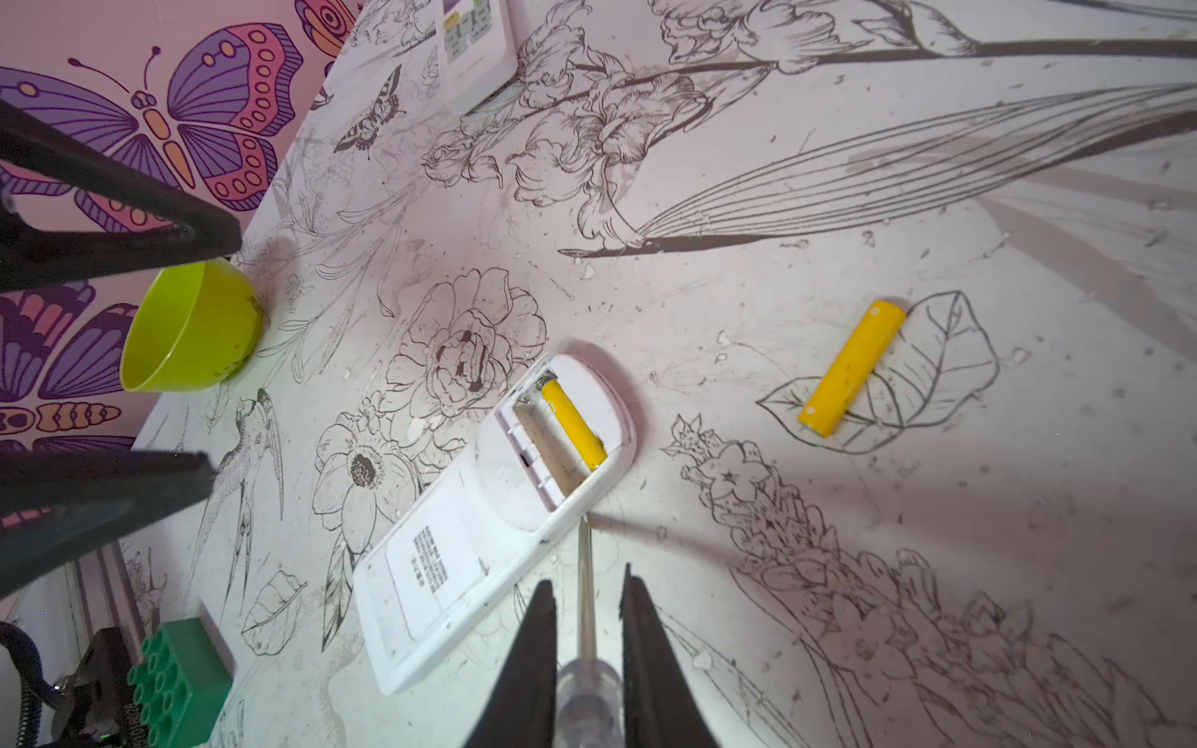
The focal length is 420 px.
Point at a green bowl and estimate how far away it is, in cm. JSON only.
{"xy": [187, 331], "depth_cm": 28.3}
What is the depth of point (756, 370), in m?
0.151
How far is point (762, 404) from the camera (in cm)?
14.7
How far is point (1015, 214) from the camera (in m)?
0.128
